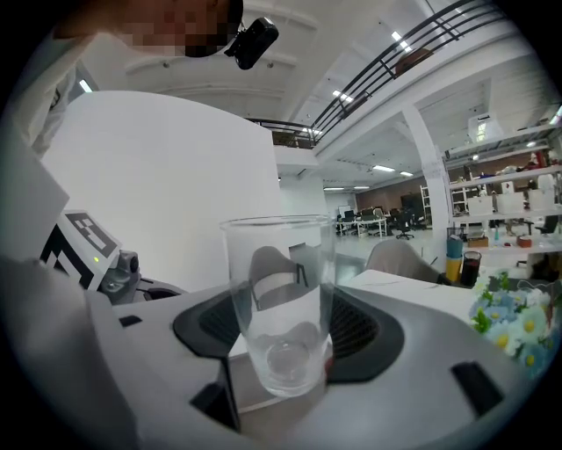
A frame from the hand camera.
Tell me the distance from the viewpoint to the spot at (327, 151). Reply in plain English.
The distance from the camera to the spot at (327, 151) is 2.85 m.

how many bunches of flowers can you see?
just one

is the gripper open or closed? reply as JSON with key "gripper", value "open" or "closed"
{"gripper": "open"}

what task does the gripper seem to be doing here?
picking up or placing a clear cup

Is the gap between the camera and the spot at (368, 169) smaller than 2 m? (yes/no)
No.

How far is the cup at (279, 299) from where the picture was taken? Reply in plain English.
The cup at (279, 299) sits 0.07 m from the camera.

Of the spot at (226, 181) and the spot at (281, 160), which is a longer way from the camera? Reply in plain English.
As for the spot at (226, 181) and the spot at (281, 160), the farther away is the spot at (281, 160).

